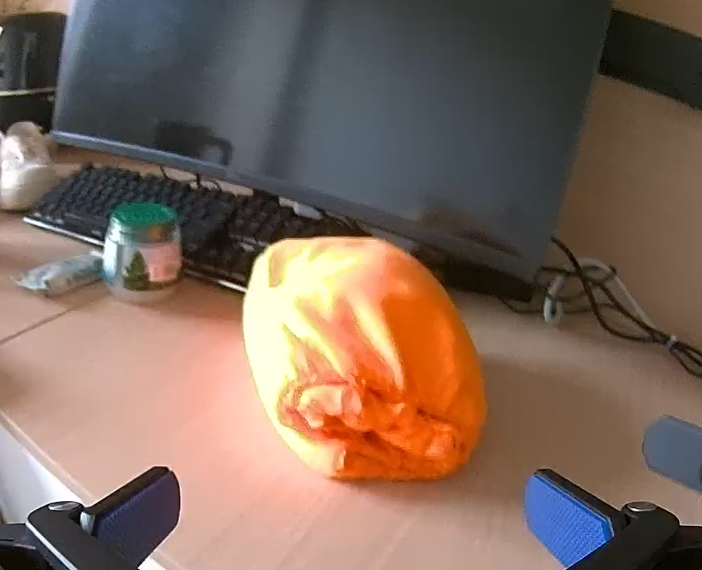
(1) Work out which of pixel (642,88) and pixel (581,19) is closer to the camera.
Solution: Pixel (581,19)
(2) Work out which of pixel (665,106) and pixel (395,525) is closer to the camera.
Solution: Pixel (395,525)
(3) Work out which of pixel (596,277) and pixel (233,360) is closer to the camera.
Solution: Pixel (233,360)
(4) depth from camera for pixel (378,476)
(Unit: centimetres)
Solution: 34 centimeters
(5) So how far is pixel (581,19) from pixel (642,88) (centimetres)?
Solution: 18 centimeters
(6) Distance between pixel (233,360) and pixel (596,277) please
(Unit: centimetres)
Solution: 42 centimeters
